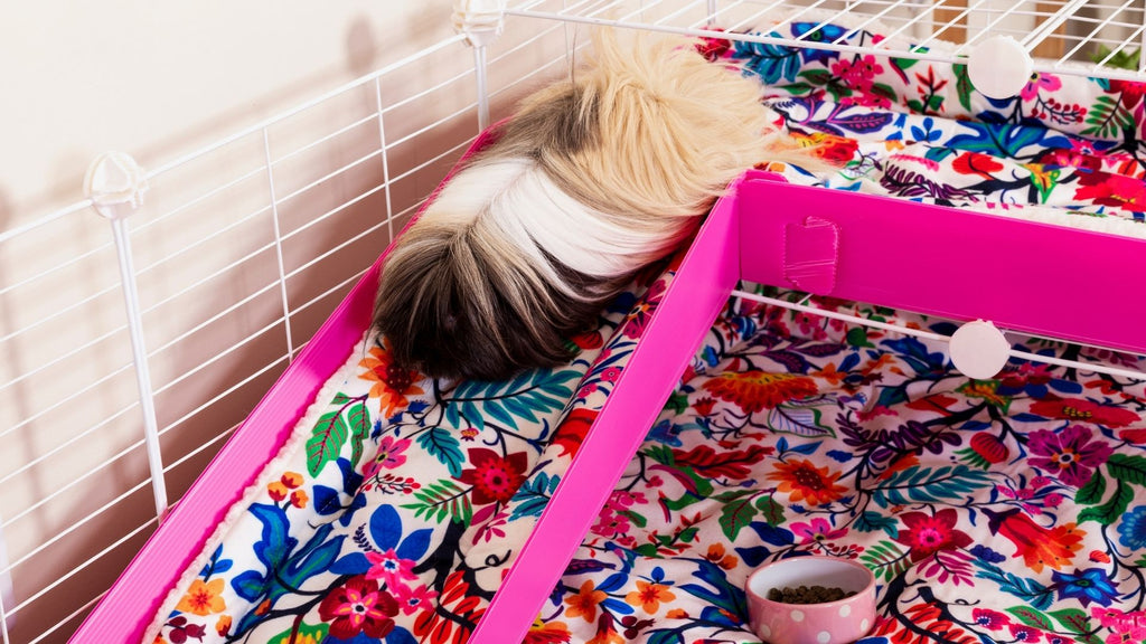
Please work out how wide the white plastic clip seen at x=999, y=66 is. ~0.05 metres
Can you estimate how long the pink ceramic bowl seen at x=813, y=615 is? ~0.09 metres
